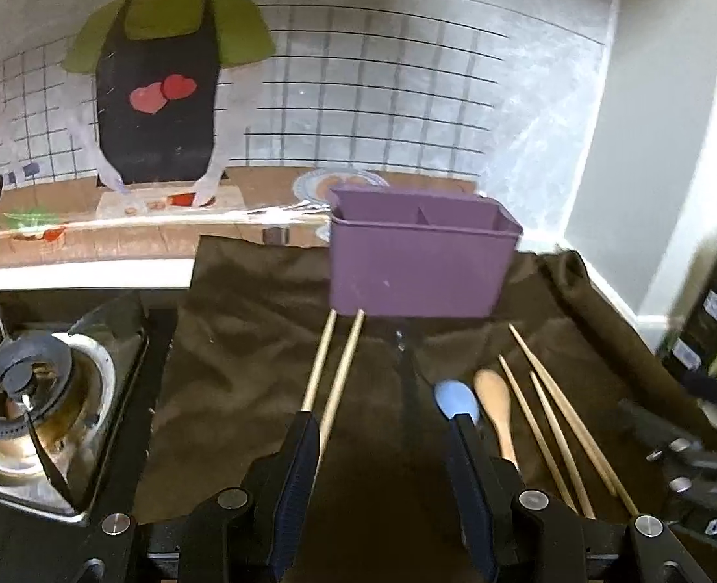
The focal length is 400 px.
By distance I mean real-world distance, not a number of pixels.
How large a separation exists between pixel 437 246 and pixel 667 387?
0.267 metres

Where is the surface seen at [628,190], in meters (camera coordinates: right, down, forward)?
(0.313, -0.124, 0.381)

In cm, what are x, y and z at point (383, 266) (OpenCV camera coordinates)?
(2.3, -2.3, 37.3)

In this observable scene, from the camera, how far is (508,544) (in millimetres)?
62

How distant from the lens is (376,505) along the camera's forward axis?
0.774ft

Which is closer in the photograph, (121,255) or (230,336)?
(230,336)

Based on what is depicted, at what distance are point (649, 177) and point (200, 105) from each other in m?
0.510

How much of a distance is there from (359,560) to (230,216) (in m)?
0.404

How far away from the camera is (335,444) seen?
27.4 cm

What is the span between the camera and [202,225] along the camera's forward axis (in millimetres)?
467

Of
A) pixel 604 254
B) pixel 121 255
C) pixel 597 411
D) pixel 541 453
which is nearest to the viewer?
pixel 541 453

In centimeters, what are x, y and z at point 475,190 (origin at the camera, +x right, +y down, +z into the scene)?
(14.7, -13.0, 48.6)

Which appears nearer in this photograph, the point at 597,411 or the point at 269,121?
the point at 597,411

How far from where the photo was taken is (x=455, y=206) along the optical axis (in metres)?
0.422

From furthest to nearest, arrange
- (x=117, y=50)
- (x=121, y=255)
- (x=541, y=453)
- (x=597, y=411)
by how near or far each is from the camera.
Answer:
1. (x=121, y=255)
2. (x=117, y=50)
3. (x=597, y=411)
4. (x=541, y=453)

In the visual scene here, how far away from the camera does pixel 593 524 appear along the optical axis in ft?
0.211

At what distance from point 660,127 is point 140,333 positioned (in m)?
0.576

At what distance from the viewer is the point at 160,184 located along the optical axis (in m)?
0.445

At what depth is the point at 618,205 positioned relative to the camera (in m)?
0.401

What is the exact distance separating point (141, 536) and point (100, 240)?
0.510 m

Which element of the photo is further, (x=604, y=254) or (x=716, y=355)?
(x=604, y=254)

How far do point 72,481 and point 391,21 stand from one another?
1.684 ft

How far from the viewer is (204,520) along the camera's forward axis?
0.067 meters
